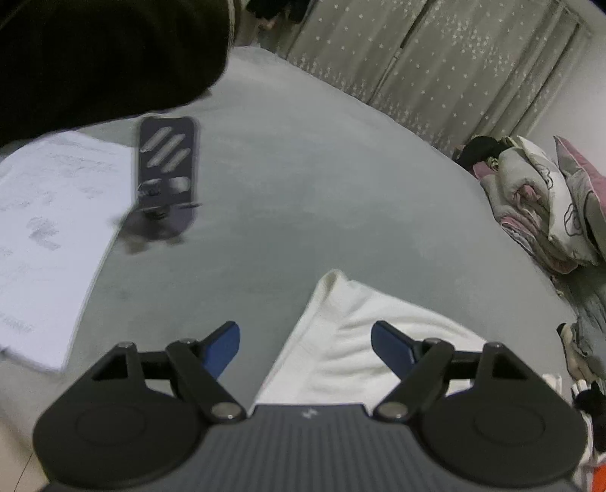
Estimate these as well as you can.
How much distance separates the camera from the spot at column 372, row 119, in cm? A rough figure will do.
104 cm.
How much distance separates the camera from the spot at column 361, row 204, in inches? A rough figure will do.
18 in from the camera.
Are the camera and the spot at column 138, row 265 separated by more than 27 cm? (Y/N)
N
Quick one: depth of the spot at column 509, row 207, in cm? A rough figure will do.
92 cm from the camera.
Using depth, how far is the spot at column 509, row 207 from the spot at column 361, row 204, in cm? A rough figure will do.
Looks like 89 cm.
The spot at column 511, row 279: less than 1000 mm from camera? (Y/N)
Y
